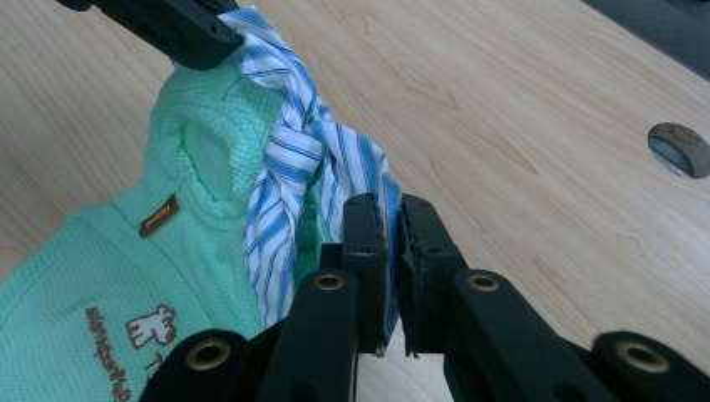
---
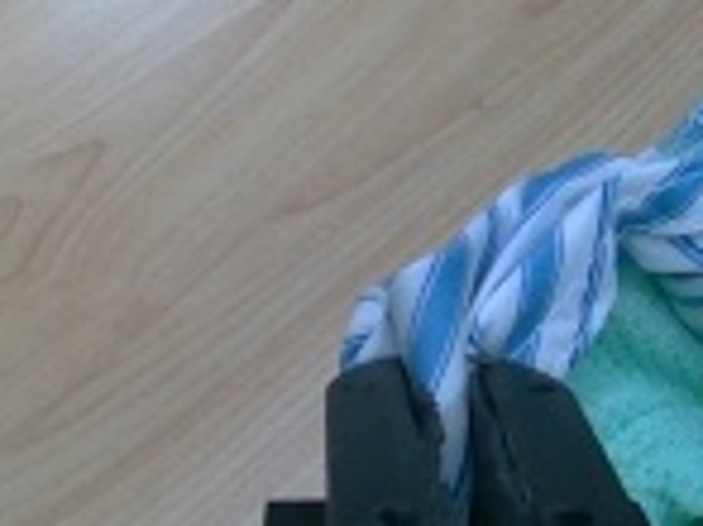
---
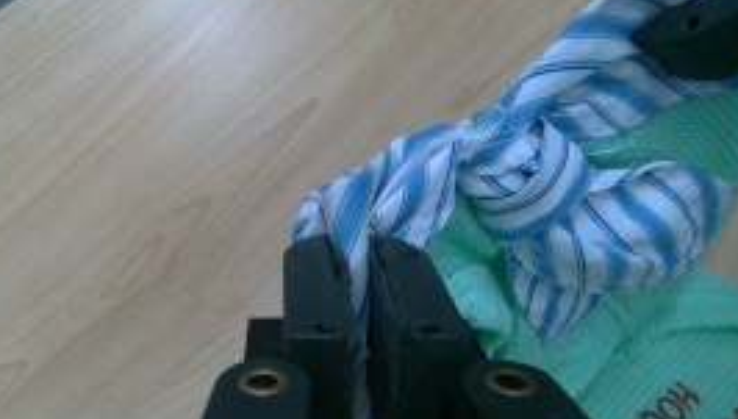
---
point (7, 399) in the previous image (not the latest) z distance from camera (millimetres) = 223
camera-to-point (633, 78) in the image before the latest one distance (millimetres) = 275
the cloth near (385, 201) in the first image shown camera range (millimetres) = 92
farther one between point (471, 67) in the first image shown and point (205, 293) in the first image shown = point (471, 67) in the first image shown
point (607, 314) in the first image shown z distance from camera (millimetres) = 212
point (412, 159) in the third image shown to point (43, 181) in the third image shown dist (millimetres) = 220
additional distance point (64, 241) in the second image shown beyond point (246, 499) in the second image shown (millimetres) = 35
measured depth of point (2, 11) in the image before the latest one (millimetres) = 286
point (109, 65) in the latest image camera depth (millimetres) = 296
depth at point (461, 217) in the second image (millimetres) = 250
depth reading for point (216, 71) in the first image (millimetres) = 125
